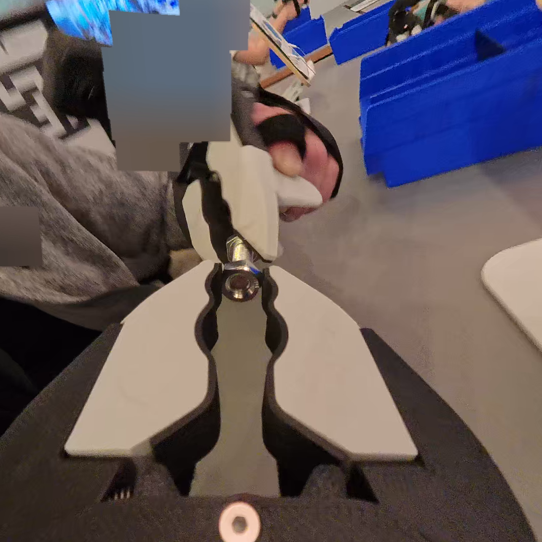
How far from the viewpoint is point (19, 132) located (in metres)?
0.339

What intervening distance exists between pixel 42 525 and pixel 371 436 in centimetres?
5.9

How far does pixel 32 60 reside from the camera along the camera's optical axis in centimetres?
65.8

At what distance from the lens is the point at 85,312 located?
1.001 feet

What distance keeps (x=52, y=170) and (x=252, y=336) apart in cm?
28.1

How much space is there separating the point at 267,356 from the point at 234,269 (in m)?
0.175

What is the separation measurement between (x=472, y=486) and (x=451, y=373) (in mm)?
188

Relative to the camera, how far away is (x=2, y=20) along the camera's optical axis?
0.613 meters

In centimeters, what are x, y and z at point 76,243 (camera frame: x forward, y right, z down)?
(34.4, -20.9, -2.8)

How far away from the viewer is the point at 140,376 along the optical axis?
7.5cm

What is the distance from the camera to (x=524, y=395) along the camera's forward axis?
20.5 centimetres

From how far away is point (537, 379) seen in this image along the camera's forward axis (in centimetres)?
20.9

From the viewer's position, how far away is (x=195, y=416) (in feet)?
0.222

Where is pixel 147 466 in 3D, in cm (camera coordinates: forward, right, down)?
(5.8, -2.3, 3.6)

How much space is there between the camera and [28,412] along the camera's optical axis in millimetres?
64

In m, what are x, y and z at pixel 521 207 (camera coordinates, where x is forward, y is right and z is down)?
(0.321, 0.214, -0.053)

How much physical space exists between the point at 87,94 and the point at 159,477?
21.2 centimetres

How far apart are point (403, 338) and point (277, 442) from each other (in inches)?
8.34
